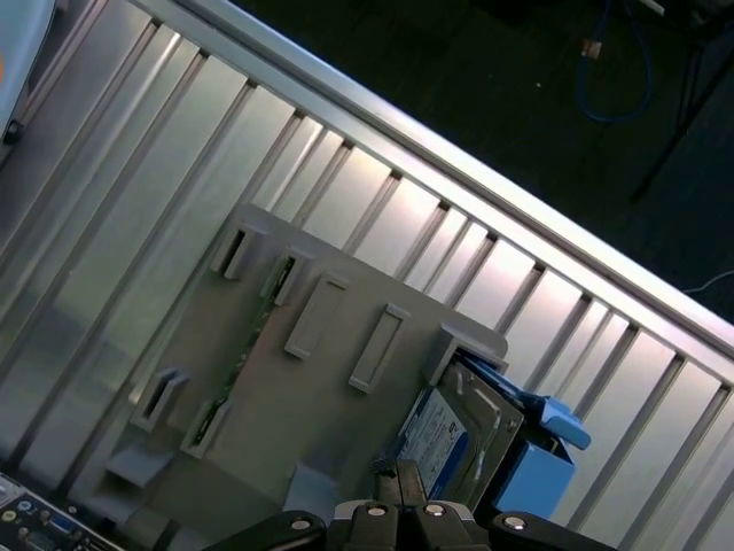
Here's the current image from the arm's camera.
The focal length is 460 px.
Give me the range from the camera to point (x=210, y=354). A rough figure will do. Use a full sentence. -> From the lens, point (x=210, y=354) is about 31 centimetres away.
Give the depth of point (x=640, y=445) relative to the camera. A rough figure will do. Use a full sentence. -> Relative to the camera, point (x=640, y=445) sits at a depth of 32 centimetres.
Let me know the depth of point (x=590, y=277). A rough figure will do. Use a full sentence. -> From the lens, point (x=590, y=277) is about 32 centimetres away.
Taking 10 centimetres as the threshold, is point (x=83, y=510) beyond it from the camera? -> Yes.
